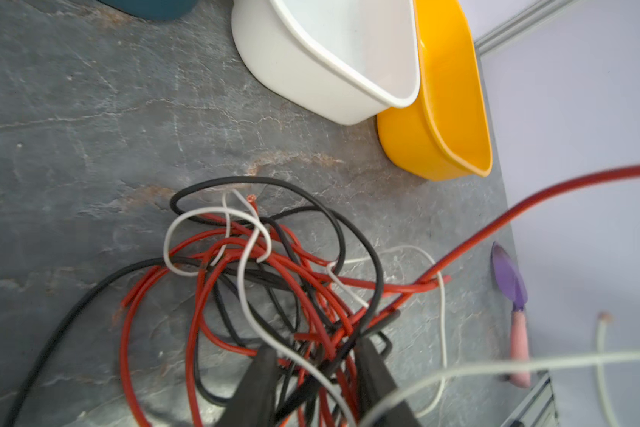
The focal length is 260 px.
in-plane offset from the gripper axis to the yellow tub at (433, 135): 11.4 centimetres right; 4.1 centimetres up
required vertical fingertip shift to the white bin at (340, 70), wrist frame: 9.0 centimetres up
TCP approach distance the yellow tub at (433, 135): 17.4 centimetres
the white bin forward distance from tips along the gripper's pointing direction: 12.2 centimetres
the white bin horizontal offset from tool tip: 2.1 centimetres right
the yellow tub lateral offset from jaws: 11.4 centimetres right
